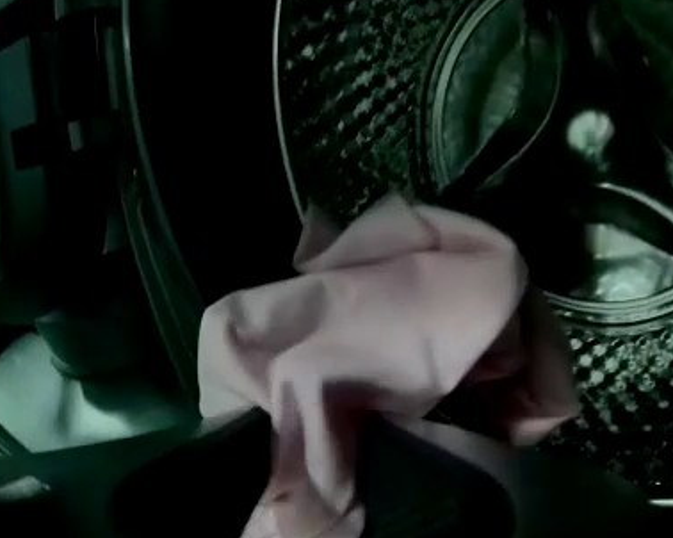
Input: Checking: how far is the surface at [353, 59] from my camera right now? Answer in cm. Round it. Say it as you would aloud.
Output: twenty-eight centimetres
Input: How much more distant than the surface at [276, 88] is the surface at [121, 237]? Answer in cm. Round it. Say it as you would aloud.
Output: three centimetres
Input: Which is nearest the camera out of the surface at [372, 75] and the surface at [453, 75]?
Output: the surface at [372, 75]
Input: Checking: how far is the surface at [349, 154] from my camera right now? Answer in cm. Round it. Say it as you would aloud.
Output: thirty-four centimetres
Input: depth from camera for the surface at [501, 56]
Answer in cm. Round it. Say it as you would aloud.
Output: thirty-one centimetres
